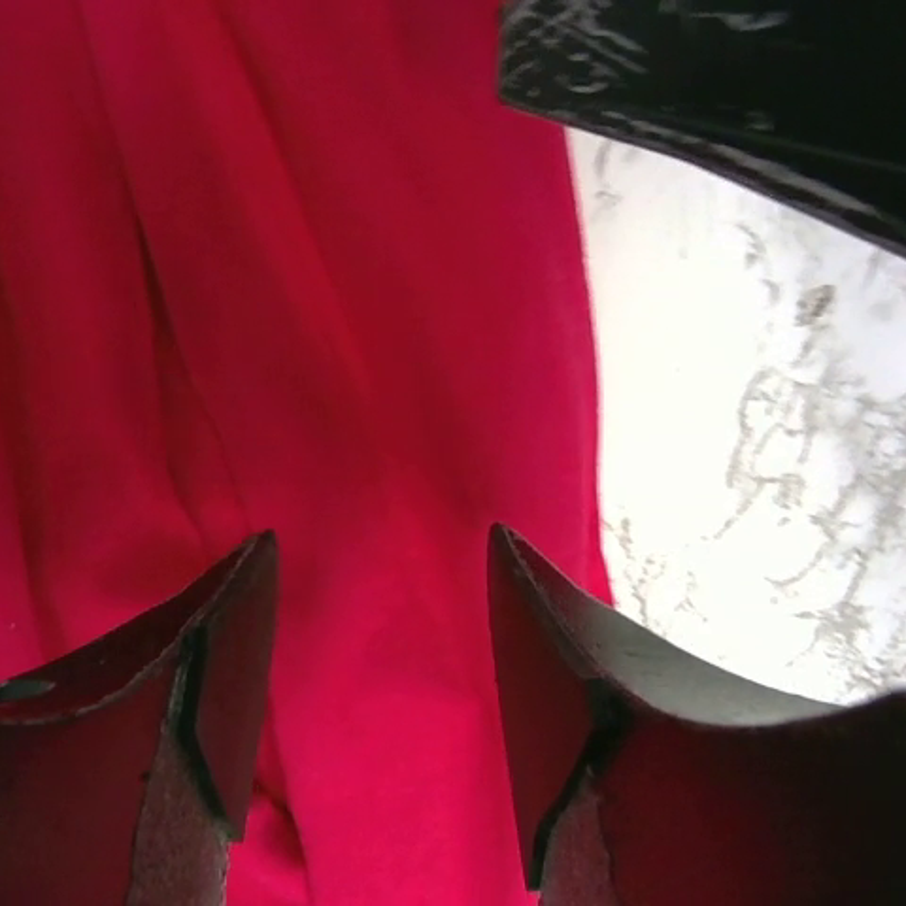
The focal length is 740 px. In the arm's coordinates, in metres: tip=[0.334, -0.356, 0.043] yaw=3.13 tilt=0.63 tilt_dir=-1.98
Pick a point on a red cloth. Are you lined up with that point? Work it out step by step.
Red cloth: at (153, 282)
Spot straight below the gripper: (356, 510)
Gap right in the picture ≈ -0.039 m
Gap up in the picture ≈ 0.053 m
Picture right, in the arm's axes = (cos(yaw), sin(yaw)) = (cos(3.13), sin(3.13)) = (-1.000, 0.012)
Picture up, in the arm's axes = (-sin(yaw), cos(yaw)) = (-0.012, -1.000)
Move = gap right × picture right + gap up × picture up = -0.039 × (-1.000, 0.012) + 0.053 × (-0.012, -1.000) = (0.038, -0.053) m
Goal = tip + move = (0.334, -0.356) + (0.038, -0.053) = (0.372, -0.409) m
Length of the move = √(0.038² + (-0.053)²) = 0.065 m
Lined up (within 0.02 m)? 0.065 ≥ 0.02, so no
